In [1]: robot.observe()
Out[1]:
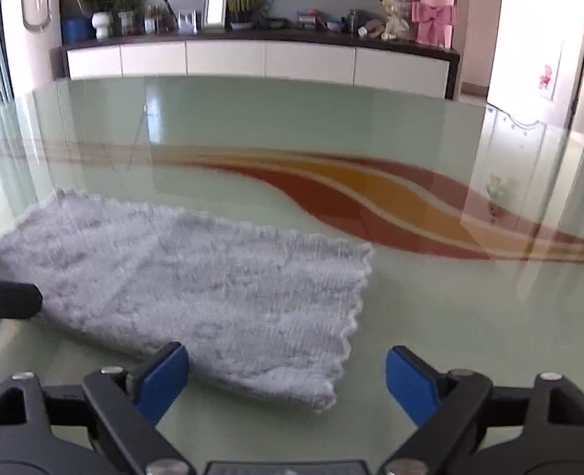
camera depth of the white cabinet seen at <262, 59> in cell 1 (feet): 5
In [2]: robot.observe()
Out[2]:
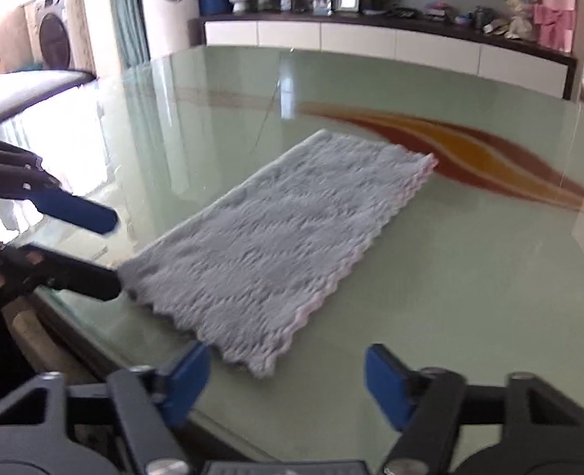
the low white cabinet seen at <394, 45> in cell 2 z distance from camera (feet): 5
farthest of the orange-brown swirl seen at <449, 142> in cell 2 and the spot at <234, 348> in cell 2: orange-brown swirl seen at <449, 142> in cell 2
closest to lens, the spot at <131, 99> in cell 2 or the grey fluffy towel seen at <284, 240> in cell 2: grey fluffy towel seen at <284, 240> in cell 2
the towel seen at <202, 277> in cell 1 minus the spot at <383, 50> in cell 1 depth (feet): -4
